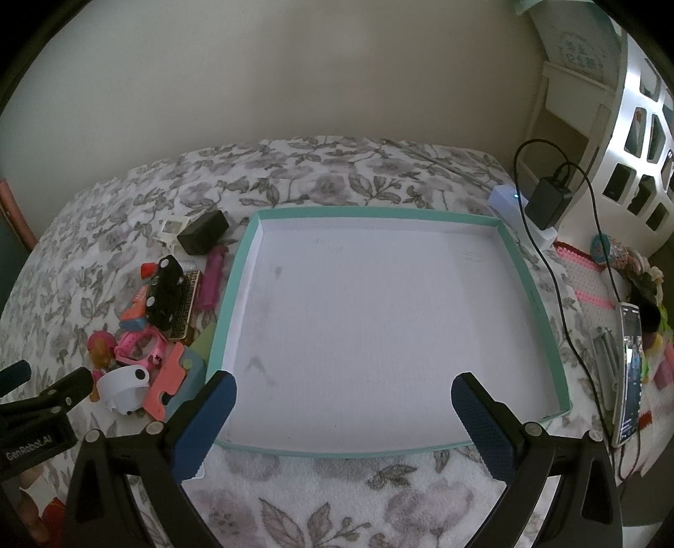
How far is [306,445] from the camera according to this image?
0.514 ft

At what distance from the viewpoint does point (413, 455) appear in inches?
5.92

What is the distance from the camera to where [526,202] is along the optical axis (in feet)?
0.988

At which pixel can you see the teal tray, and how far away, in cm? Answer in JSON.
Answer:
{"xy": [543, 321], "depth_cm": 19.1}

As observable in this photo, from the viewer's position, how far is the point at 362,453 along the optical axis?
145mm

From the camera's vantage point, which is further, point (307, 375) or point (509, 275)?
point (509, 275)

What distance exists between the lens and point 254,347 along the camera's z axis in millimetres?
206

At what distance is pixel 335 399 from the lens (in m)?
0.179

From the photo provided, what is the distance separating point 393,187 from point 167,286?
303 mm

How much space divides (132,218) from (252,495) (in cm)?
43.1

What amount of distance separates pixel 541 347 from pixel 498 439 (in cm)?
20.0

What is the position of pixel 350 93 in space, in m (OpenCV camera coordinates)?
(0.024, -0.370, 0.437)

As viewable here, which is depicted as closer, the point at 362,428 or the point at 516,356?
the point at 362,428

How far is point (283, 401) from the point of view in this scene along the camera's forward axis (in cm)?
17.8

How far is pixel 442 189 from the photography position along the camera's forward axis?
35.1 centimetres

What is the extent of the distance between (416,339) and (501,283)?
0.127 metres

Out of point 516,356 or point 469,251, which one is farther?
point 469,251

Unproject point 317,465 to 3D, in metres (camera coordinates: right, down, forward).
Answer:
(-0.015, 0.136, 0.149)
